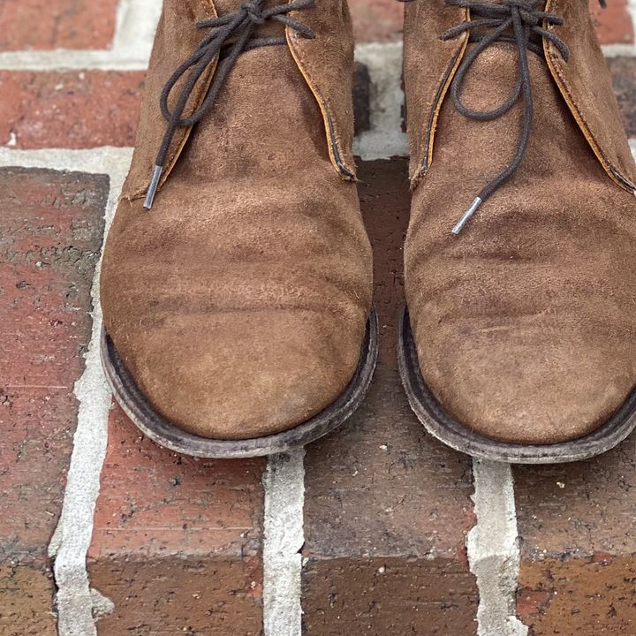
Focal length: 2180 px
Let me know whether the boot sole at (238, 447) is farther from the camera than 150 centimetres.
Nope
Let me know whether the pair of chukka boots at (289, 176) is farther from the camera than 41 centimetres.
Yep
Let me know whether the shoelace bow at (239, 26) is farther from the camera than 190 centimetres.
Nope
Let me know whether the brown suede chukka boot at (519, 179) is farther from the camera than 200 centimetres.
Nope
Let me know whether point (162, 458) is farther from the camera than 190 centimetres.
Nope
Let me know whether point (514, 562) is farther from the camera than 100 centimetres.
Nope
